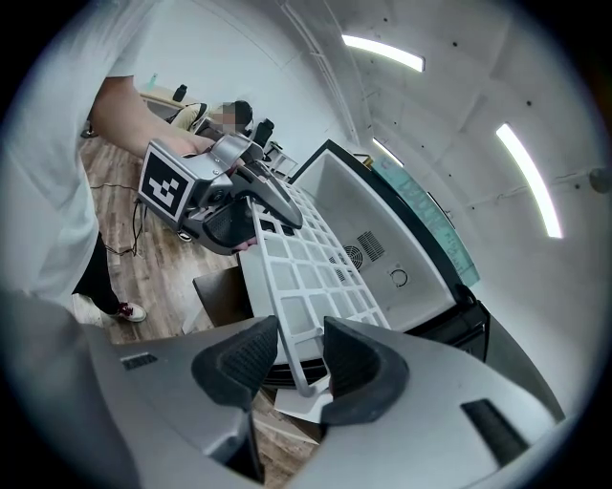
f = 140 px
Question: Please report the distance between the lens and the spot at pixel <233, 336>.
[1] 2.1 centimeters
[2] 3.1 centimeters
[3] 4.5 centimeters
[4] 6.7 centimeters
Answer: 4

Question: How far into the scene is the spot at pixel <285, 158>, counting from the camera?
[1] 670.7 centimeters
[2] 349.8 centimeters
Answer: 2

Question: Work out which of the spot at pixel <377, 190> and the spot at pixel <235, 175> is closer to the camera.
[1] the spot at pixel <235, 175>
[2] the spot at pixel <377, 190>
Answer: 1

Question: Report the depth value at the spot at pixel <392, 173>.
[1] 33.9 centimeters
[2] 19.3 centimeters
Answer: 2

Question: How much larger is the depth of the spot at pixel <185, 306> than that of the spot at pixel <207, 136>?
[1] 8.7 centimeters
[2] 17.2 centimeters
[3] 33.9 centimeters
[4] 66.8 centimeters
Answer: 4

